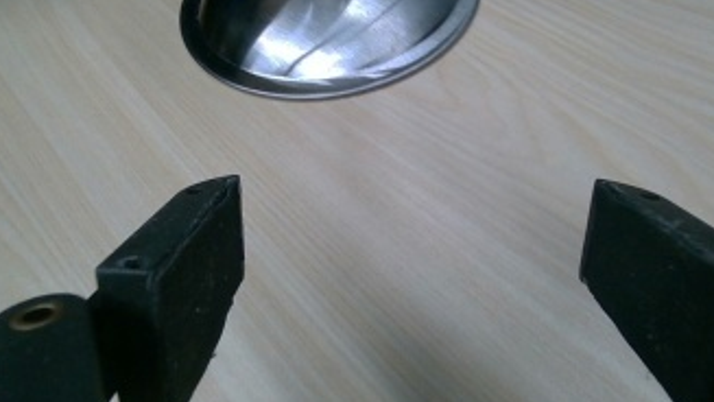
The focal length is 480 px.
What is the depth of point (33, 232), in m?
0.176
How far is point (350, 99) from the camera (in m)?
0.198
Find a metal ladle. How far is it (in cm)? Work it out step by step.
Position in the image: (330, 3)
Edges: (184, 2), (477, 2)
Size in the image = 477 - 184 = 293 px
True size ≈ 14.4 cm
Distance = focal length × true size / size in the image = 480 × 14.4 / 293 = 23.6 cm
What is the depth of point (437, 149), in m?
0.180
